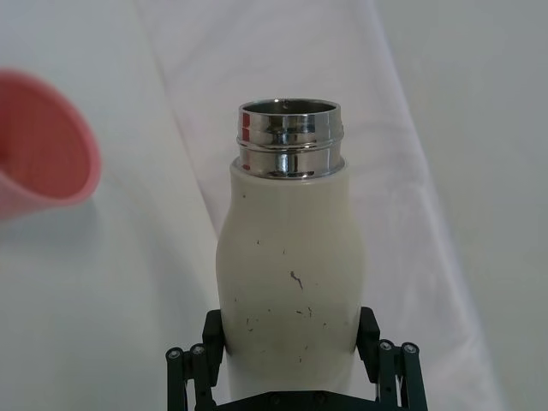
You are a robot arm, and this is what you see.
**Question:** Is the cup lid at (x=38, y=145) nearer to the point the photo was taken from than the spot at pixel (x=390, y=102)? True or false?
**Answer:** True

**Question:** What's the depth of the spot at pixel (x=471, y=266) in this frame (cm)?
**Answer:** Somewhere near 43.9cm.

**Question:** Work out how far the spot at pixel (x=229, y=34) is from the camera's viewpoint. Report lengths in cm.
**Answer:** Roughly 44.4cm from the viewpoint.

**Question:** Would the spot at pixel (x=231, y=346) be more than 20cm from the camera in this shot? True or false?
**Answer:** False

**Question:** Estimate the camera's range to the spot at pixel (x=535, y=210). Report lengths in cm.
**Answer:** Roughly 42.5cm.

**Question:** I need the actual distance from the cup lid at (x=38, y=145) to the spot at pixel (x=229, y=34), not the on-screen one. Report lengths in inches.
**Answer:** roughly 13.0in

